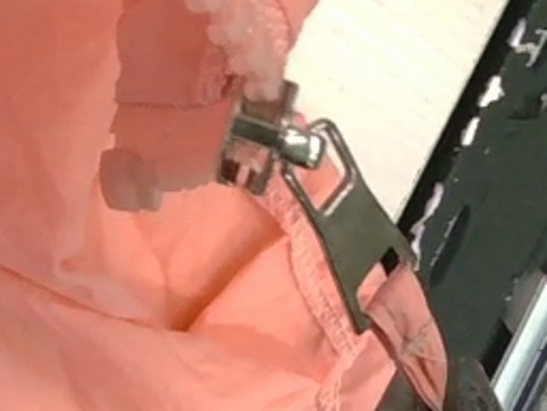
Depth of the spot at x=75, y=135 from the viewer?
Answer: about 17.7 cm
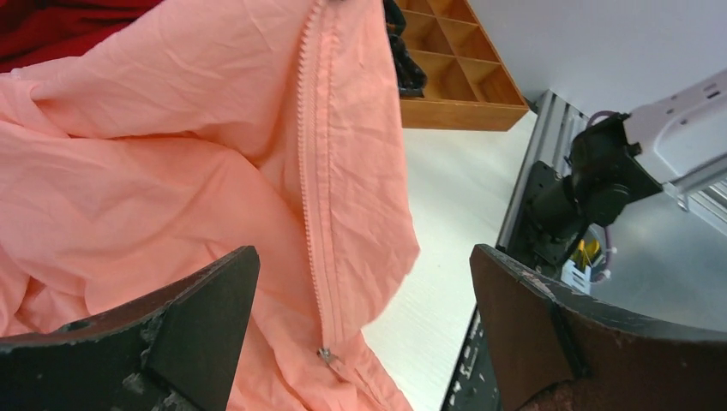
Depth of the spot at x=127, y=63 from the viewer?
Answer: about 16.9 cm
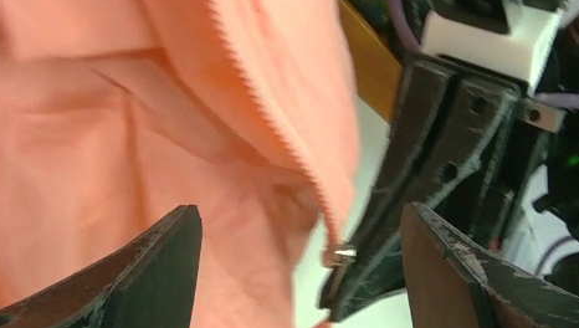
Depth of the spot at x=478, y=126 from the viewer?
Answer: about 23.7 cm
